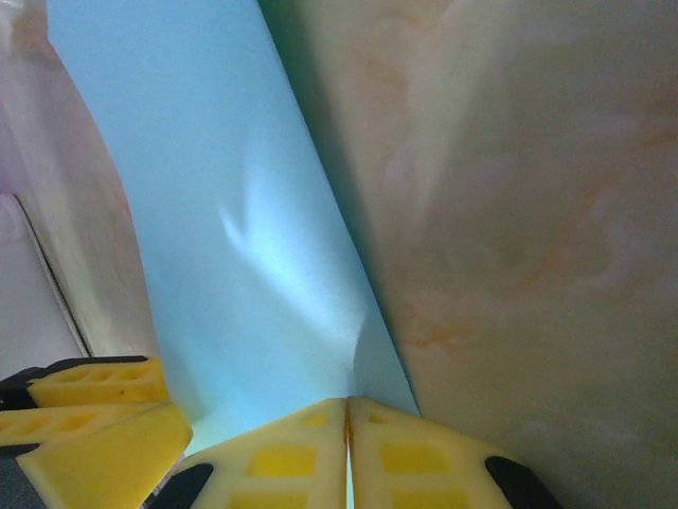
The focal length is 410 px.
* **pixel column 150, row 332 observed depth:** 20.4 centimetres.
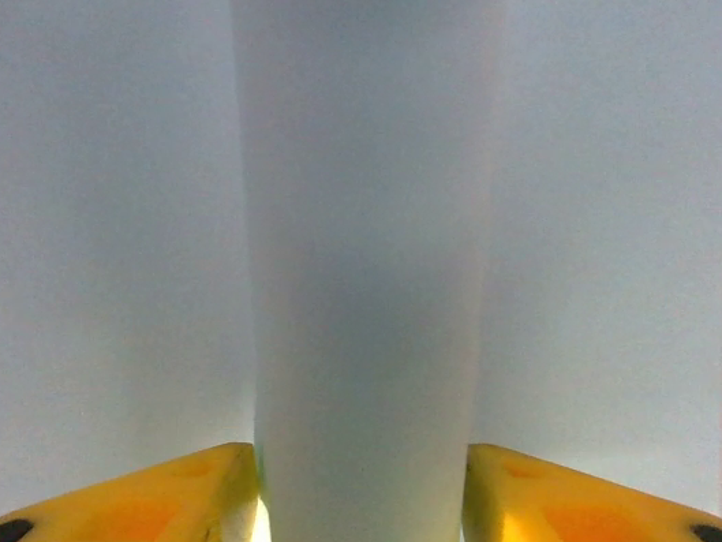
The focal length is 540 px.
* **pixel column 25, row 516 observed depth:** 6.5 centimetres.
